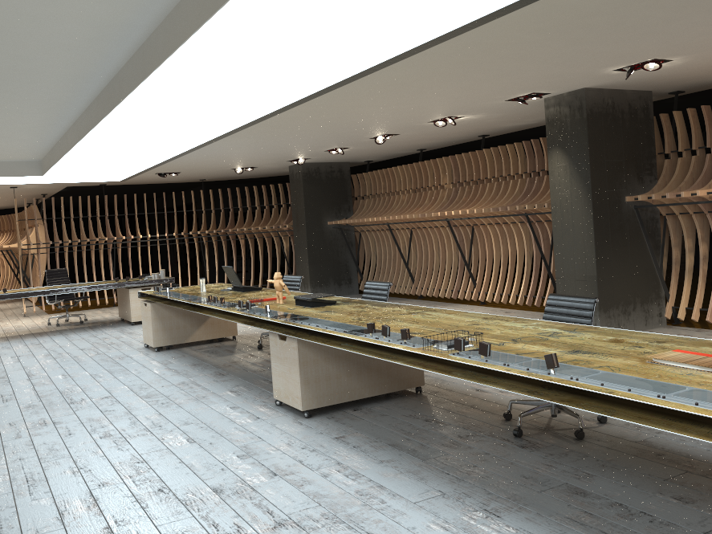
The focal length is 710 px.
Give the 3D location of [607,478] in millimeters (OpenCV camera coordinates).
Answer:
(1342, 1130, 3824)

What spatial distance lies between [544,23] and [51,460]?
4555 millimetres

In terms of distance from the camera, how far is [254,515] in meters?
3.70

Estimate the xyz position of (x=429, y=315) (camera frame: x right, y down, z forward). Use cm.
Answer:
(53, 35, 521)

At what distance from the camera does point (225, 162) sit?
13.2 metres

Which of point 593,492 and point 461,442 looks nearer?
point 593,492

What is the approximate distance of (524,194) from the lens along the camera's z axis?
34.1 feet

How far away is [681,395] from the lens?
255 centimetres

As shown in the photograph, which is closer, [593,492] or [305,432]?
[593,492]

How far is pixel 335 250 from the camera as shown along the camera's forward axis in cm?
1472

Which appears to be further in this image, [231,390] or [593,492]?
[231,390]

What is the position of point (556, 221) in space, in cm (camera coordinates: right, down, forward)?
(235, -54, 828)

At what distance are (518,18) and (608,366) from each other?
2706 mm

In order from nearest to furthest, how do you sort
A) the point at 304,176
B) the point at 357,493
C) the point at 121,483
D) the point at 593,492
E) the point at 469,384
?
the point at 593,492 → the point at 357,493 → the point at 121,483 → the point at 469,384 → the point at 304,176

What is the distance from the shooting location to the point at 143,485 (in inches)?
169

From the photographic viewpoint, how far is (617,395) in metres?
2.63

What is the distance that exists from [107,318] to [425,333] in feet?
35.2

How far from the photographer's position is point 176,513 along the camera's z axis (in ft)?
12.5

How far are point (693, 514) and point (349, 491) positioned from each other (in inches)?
67.3

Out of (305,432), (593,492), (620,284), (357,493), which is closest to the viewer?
(593,492)

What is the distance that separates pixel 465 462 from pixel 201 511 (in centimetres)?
152

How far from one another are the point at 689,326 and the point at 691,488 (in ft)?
17.1

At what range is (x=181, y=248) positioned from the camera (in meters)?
24.5
